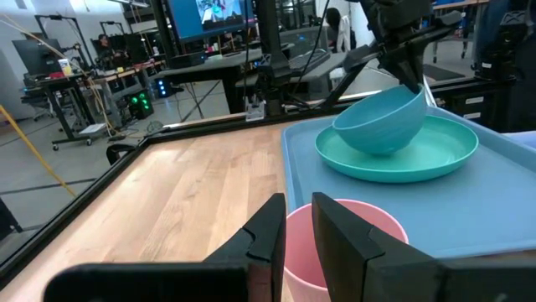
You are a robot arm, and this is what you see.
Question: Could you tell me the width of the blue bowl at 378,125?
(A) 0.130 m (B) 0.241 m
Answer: A

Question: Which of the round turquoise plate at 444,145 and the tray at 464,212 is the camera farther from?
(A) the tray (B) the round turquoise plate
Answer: B

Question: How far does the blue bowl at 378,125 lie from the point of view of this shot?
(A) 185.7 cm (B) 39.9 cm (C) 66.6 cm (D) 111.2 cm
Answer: B

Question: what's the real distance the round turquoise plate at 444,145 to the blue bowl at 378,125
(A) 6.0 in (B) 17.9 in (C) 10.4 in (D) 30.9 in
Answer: A

